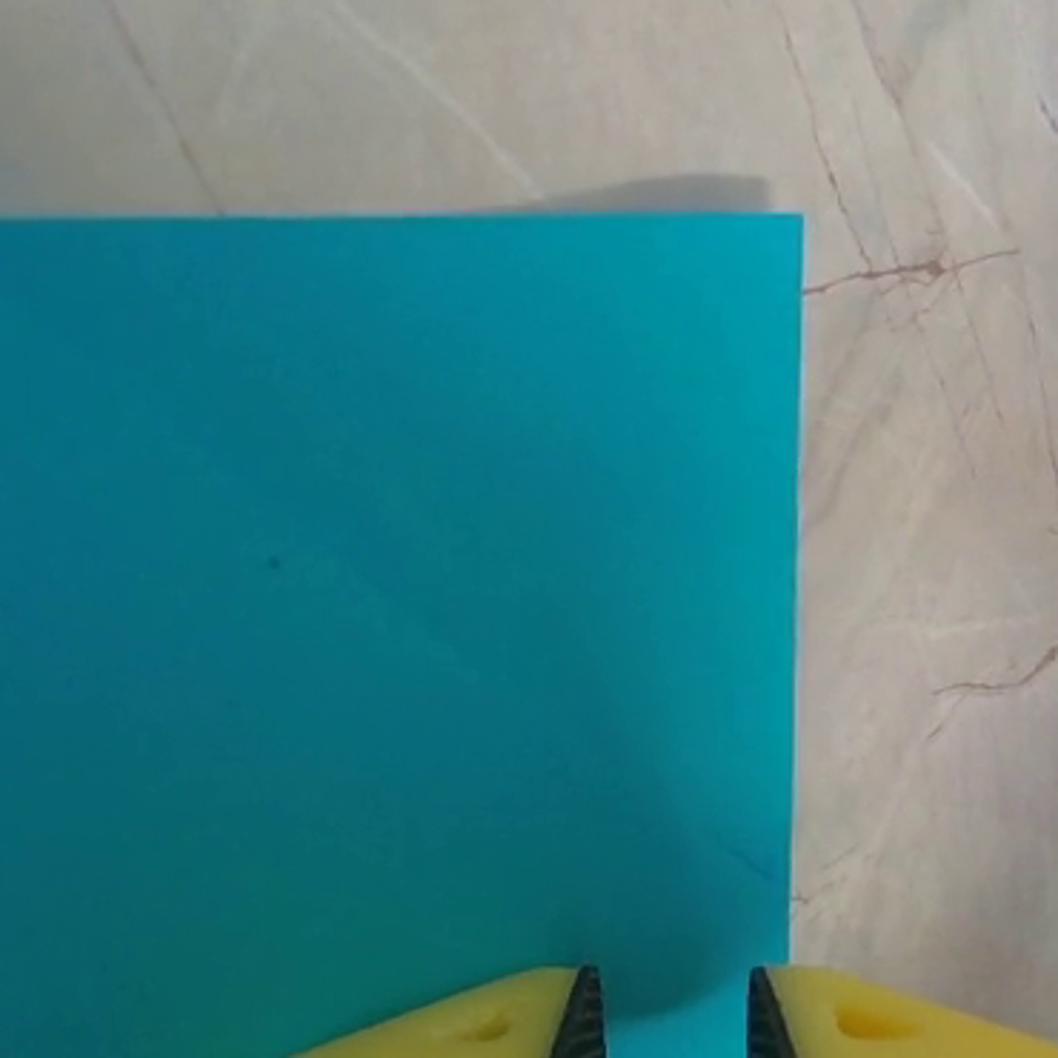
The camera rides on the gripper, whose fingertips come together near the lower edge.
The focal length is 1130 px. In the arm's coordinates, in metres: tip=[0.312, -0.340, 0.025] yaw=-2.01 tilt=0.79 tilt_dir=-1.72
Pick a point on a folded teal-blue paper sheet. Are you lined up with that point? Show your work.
Folded teal-blue paper sheet: pixel (278, 624)
Where the gripper would land, going straight down: (623, 993)
Offset right in the picture ≈ -0.028 m
Offset up in the picture ≈ 0.039 m
Picture right, in the arm's axes = (cos(yaw), sin(yaw)) = (cos(-2.01), sin(-2.01)) = (-0.425, -0.905)
Picture up, in the arm's axes = (-sin(yaw), cos(yaw)) = (0.905, -0.425)
Move = offset right * picture right + offset up * picture up = -0.028 * (-0.425, -0.905) + 0.039 * (0.905, -0.425) = (0.047, 0.009) m
New position = tip + move = (0.312, -0.340) + (0.047, 0.009) = (0.359, -0.331) m
Distance to move = sqrt(0.047^2 + 0.009^2) = 0.048 m
Lined up (within 0.02 m)? 0.048 >= 0.02, so no
